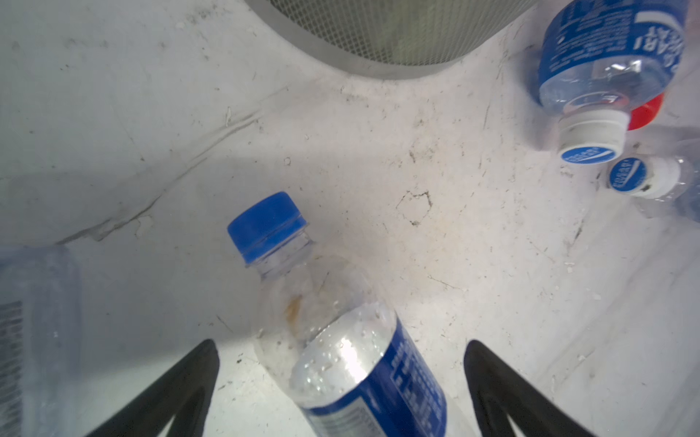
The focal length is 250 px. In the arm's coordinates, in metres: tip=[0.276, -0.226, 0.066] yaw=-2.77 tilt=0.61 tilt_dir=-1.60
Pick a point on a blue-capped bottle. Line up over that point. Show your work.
Blue-capped bottle: pixel (341, 340)
Going straight down, the gripper lands at: (344, 354)
Offset right in the picture ≈ -0.003 m
Offset up in the picture ≈ 0.008 m
Picture right, in the arm's axes = (cos(yaw), sin(yaw)) = (cos(-2.77), sin(-2.77)) = (-0.932, -0.363)
Picture up, in the arm's axes = (-sin(yaw), cos(yaw)) = (0.363, -0.932)
Move = offset right · picture right + offset up · picture up = -0.003 · (-0.932, -0.363) + 0.008 · (0.363, -0.932) = (0.006, -0.006) m
Target = tip + move = (0.276, -0.226) + (0.006, -0.006) = (0.282, -0.232) m
Length of the move = √(0.006² + (-0.006)²) = 0.008 m
Lined up already (within 0.02 m)? 0.008 < 0.02, so yes
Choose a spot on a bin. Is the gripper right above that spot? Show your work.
Bin: pixel (397, 38)
Going straight down, the gripper lands at: (344, 354)
Offset right in the picture ≈ 0.028 m
Offset up in the picture ≈ 0.133 m
Picture right, in the arm's axes = (cos(yaw), sin(yaw)) = (cos(-2.77), sin(-2.77)) = (-0.932, -0.363)
Picture up, in the arm's axes = (-sin(yaw), cos(yaw)) = (0.363, -0.932)
Move = offset right · picture right + offset up · picture up = 0.028 · (-0.932, -0.363) + 0.133 · (0.363, -0.932) = (0.022, -0.134) m
Target = tip + move = (0.276, -0.226) + (0.022, -0.134) = (0.298, -0.360) m
Length of the move = √(0.022² + (-0.134)²) = 0.136 m
Lined up (within 0.02 m)? 0.136 ≥ 0.02, so no
